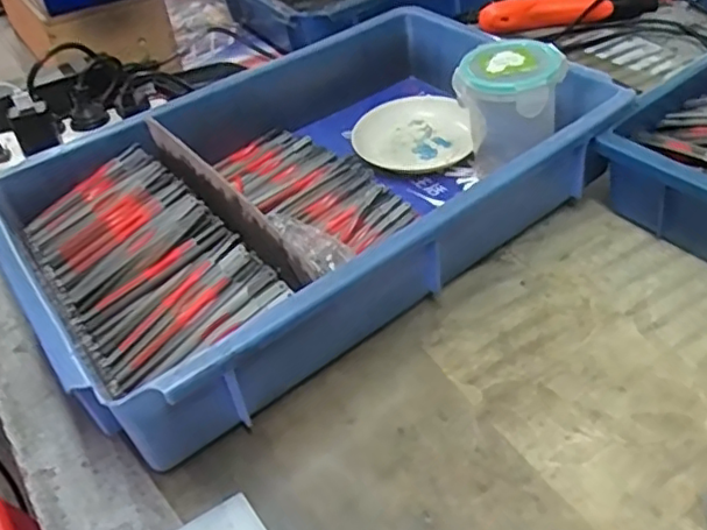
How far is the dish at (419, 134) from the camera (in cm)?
62.8
